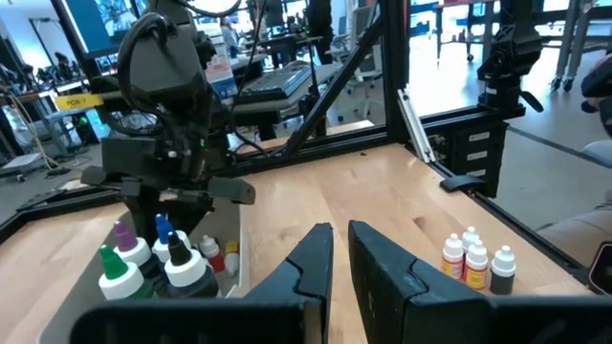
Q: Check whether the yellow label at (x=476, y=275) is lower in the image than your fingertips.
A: Yes
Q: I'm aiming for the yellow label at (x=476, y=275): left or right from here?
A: Right
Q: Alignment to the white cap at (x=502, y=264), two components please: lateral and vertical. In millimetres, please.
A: Right 155 millimeters and down 105 millimeters
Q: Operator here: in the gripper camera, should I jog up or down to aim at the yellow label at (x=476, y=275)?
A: Down
